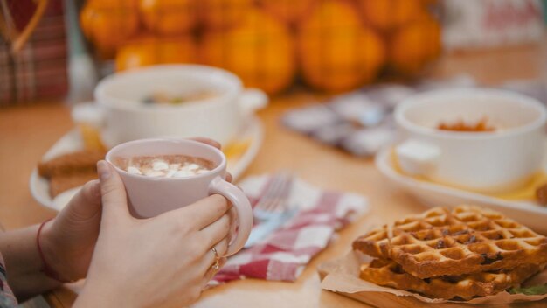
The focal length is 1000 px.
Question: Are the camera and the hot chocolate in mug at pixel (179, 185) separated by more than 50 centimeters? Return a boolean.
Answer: True

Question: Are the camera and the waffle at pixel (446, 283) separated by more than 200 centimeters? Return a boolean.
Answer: False

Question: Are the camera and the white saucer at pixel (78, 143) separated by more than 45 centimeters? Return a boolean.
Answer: True

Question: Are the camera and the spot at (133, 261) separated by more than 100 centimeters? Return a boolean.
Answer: False

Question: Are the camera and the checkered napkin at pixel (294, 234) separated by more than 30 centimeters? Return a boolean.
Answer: True

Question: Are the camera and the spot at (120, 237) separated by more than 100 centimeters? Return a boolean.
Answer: False

